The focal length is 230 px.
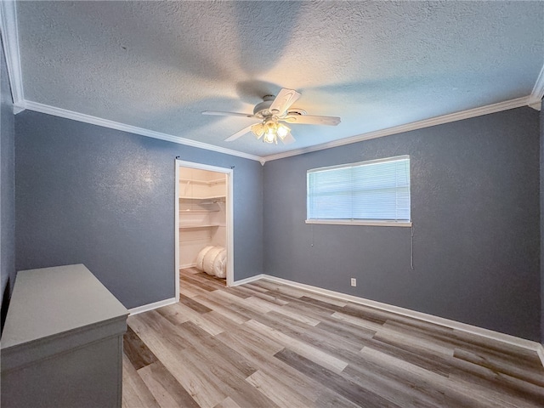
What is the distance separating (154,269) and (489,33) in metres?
4.06

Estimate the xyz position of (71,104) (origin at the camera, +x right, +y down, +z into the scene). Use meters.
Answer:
(-2.07, -1.03, 2.37)

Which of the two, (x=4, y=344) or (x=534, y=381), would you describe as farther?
(x=534, y=381)

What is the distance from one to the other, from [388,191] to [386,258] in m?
0.93

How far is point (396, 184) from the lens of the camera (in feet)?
10.3

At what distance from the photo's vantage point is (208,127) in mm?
3045

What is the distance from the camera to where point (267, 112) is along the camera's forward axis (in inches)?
82.1

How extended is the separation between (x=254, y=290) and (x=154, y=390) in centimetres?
235

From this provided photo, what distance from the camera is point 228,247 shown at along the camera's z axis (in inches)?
168

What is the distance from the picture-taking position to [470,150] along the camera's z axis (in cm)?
259

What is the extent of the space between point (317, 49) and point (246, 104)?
3.26 feet

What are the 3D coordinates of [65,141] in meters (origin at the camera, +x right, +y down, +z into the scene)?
(-2.32, -0.70, 2.57)

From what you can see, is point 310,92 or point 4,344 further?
point 310,92

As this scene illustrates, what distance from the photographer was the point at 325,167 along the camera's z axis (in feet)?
12.7

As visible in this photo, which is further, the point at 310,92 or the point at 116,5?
the point at 310,92

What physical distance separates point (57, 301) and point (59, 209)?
1574 mm

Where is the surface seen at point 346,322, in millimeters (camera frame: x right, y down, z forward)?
(913, 1456, 2814)

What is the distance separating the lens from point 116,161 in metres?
2.94

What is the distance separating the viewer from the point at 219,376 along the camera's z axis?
189 centimetres

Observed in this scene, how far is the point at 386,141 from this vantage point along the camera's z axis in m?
3.21

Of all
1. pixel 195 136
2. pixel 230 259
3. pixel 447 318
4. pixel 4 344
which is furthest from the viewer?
pixel 230 259

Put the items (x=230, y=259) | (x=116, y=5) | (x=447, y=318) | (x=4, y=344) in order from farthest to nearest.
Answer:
(x=230, y=259)
(x=447, y=318)
(x=116, y=5)
(x=4, y=344)

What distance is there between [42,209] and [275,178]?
3361mm
